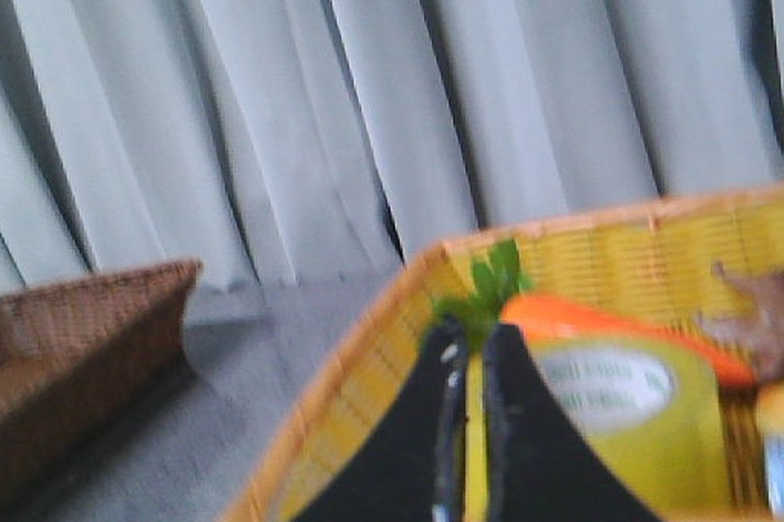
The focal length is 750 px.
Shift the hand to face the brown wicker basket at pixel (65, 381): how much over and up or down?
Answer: Left: 24.2 cm and down: 21.3 cm.
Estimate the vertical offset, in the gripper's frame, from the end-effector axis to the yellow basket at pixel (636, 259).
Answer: Down: 14.4 cm.
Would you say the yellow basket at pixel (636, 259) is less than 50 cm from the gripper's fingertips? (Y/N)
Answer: Y.
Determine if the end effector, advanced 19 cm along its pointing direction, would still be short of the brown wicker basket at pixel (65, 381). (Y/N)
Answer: Y.
